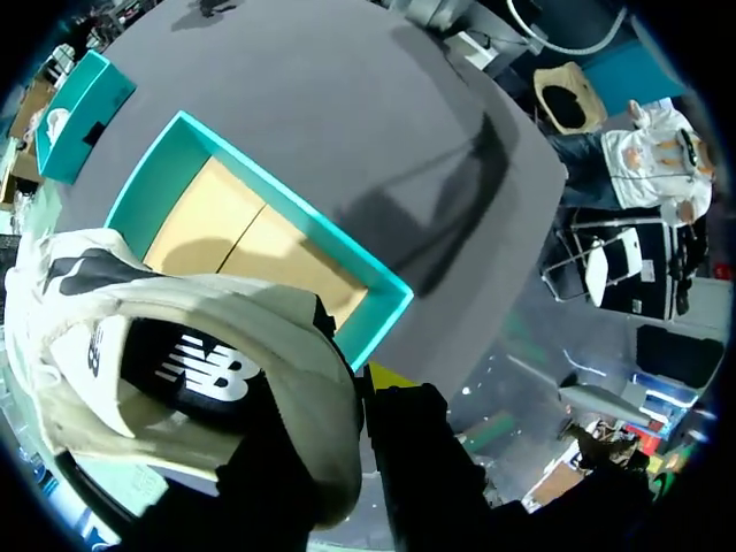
depth of the point at <252, 152>
Use centimeters.
34.2
Check the photo: how much farther is the point at <535, 352> than the open box located at <385, 311>, in centimeters?
120.8
When you look at this picture and think about how far things are from the camera, which would you say is nearer, the point at <481, 344> or the point at <362, 329>?
point at <362, 329>
Guess how far the point at <253, 84> is from the lens. Use centimeters.
32.9
What's the depth of the point at <178, 238> in this frame, in centimeters?
32.2
Could you estimate how far the point at <458, 209> is from the camera, in centimeters?
41.5
